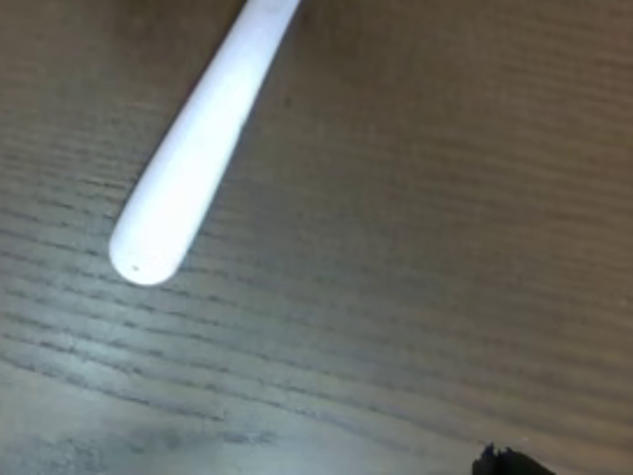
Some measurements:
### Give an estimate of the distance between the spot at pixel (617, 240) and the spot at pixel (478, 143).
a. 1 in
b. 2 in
b

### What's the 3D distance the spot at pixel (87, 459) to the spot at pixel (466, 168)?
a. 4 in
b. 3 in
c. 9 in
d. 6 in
d

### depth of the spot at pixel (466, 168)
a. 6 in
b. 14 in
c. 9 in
c

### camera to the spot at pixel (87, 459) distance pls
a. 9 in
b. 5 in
a

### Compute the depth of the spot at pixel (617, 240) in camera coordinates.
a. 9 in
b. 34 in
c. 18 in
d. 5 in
a

